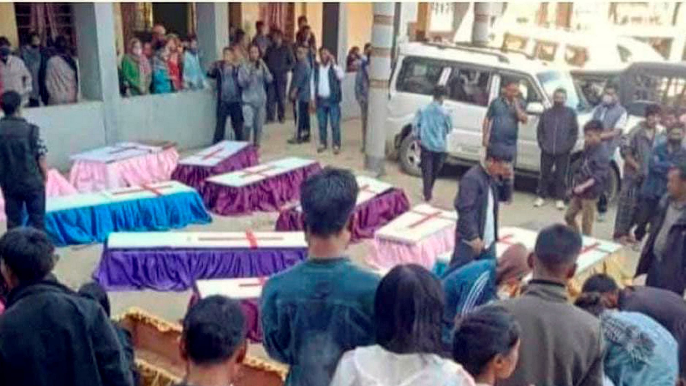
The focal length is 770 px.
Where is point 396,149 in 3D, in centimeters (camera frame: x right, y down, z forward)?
(81, -66, 1167)

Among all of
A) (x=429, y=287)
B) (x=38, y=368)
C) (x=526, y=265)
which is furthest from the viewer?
(x=526, y=265)

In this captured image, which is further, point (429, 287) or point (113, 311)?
point (113, 311)

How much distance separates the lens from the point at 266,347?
2678 mm

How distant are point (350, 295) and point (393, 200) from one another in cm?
652

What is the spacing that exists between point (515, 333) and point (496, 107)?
23.3 ft

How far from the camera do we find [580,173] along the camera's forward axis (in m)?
7.85

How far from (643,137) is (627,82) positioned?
320cm

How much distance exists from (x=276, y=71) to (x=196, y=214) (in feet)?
18.5

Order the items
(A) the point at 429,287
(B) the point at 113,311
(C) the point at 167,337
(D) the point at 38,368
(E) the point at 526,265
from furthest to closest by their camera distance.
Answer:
(B) the point at 113,311 > (C) the point at 167,337 > (E) the point at 526,265 > (D) the point at 38,368 > (A) the point at 429,287

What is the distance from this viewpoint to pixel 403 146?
1123 centimetres

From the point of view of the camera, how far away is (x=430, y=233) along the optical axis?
24.3 feet

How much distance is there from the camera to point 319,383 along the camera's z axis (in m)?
2.45

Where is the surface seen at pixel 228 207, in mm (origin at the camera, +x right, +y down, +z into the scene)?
(-1346, 176, 9039)

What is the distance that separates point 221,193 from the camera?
9.02 m

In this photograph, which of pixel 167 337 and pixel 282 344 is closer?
pixel 282 344

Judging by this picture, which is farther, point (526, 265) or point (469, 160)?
point (469, 160)

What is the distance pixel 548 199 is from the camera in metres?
10.1

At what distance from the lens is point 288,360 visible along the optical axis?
2572 mm

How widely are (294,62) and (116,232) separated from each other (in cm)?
702

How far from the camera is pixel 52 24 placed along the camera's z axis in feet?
44.5

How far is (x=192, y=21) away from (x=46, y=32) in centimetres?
359

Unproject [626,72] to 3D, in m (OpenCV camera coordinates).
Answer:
(4.12, -1.75, 11.15)
